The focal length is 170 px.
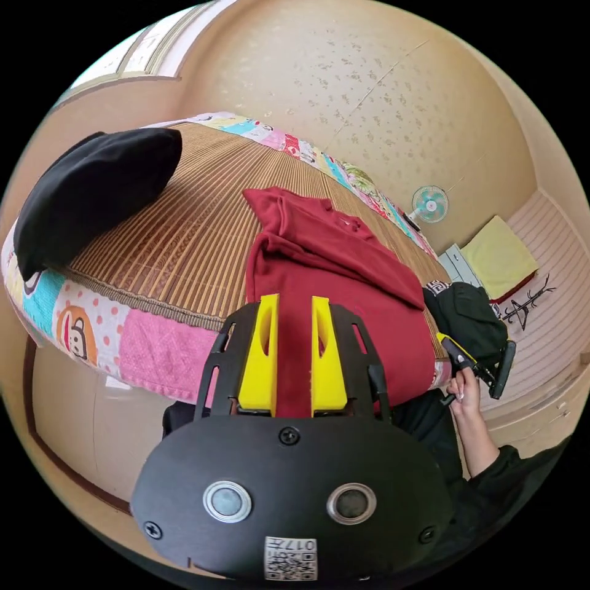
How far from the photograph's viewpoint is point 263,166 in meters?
0.511

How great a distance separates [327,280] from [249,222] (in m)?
0.186

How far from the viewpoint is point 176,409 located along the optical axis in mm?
215

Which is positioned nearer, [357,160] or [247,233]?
[247,233]

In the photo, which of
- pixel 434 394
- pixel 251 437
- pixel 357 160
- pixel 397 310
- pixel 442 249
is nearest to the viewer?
pixel 251 437

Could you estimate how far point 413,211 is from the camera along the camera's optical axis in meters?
1.562

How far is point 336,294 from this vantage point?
0.296 meters

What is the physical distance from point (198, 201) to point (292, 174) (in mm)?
454

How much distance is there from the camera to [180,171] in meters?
0.295

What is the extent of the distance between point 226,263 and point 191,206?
0.160 m

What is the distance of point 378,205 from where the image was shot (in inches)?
45.94

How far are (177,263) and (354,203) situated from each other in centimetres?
86.3

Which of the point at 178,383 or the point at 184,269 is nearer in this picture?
the point at 178,383

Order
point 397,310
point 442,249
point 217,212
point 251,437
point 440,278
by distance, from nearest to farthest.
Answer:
point 251,437
point 217,212
point 397,310
point 440,278
point 442,249

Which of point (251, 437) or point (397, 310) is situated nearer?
point (251, 437)

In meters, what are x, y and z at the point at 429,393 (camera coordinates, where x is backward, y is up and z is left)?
(-0.509, -0.367, -0.524)

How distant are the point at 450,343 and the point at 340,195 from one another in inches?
31.12

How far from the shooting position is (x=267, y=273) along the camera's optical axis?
24.3cm

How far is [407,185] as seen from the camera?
1.479 metres

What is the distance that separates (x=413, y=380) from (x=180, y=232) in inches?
20.97

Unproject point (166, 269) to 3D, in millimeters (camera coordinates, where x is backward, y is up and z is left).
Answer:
(-186, 41, 171)

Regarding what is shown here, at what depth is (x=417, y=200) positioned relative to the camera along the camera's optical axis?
1.417m

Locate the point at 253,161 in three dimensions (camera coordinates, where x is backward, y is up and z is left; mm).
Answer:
(-492, 504, 160)
